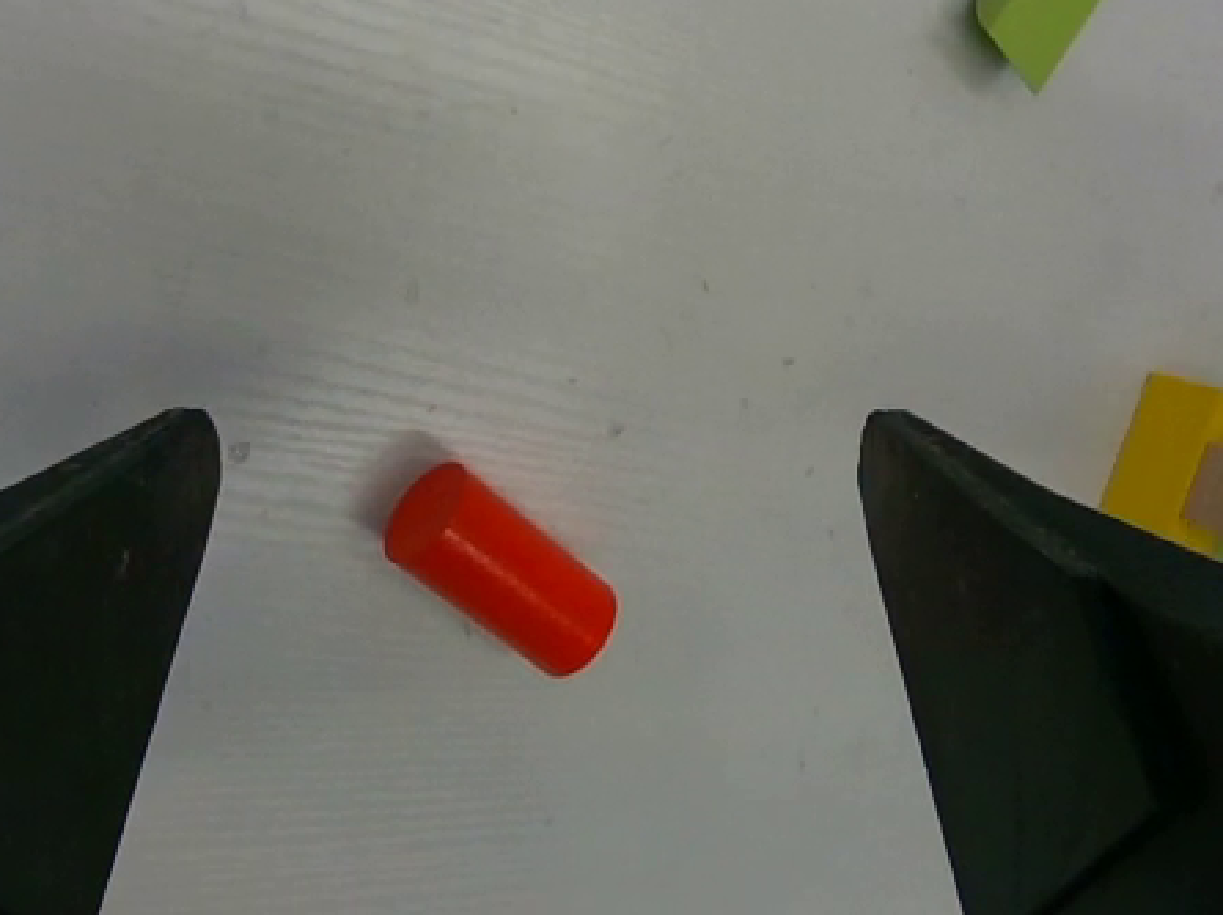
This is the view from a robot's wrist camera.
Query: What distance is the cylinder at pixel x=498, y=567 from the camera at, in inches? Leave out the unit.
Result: 8.6
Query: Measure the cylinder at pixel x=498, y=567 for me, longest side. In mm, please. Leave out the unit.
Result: 55
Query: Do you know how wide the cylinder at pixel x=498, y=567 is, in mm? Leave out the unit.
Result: 23
